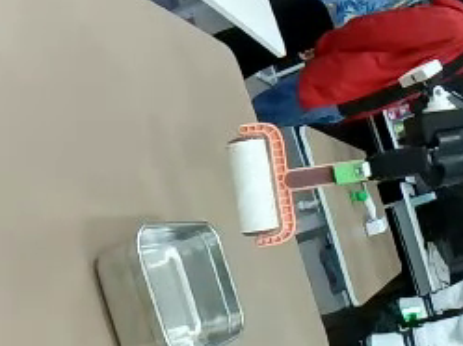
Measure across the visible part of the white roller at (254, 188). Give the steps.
Actual size ≈ 10.2 cm
Edge pixels: (246, 139), (262, 233)
Apparent size = √((262 - 246)² + (233 - 139)²) = 95 px
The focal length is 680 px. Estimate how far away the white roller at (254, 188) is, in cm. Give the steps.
Depth = focal length × actual size / apparent size = 680 × 10.2 / 95 = 73.0 cm
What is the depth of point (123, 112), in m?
0.729
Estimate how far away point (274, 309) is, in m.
0.990
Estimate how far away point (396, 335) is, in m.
2.190
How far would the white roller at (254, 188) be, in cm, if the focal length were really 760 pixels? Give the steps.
Depth = focal length × actual size / apparent size = 760 × 10.2 / 95 = 81.6 cm
